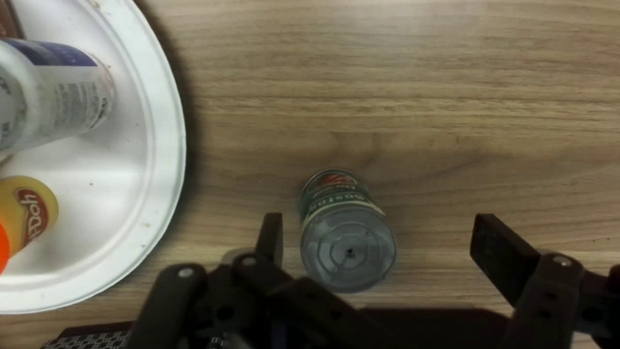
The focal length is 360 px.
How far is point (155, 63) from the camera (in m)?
0.175
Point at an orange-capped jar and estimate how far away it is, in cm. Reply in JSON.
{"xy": [29, 204], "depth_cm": 19.0}
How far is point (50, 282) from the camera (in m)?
0.210
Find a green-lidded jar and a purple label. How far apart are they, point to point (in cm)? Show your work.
Green-lidded jar: pixel (347, 238), depth ≈ 16.1 cm
Purple label: pixel (46, 54), depth ≈ 15.1 cm
Gap across the image ≈ 15.1 cm
Depth gap = 16.1 - 15.1 = 1.0 cm
Straight-line distance = √(gap across the image² + depth gap²) = √(15.1² + 1.0²) = 15.1 cm
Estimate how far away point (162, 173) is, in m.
0.191
